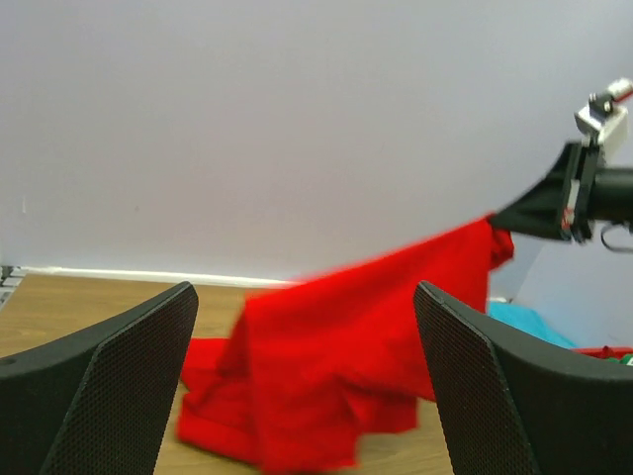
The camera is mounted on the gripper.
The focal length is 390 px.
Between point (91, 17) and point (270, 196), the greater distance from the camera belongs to point (270, 196).
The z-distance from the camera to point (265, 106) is 669 mm.
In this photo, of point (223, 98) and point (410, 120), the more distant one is point (410, 120).
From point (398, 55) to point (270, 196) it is 343 mm.
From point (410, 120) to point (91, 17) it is 550 mm.
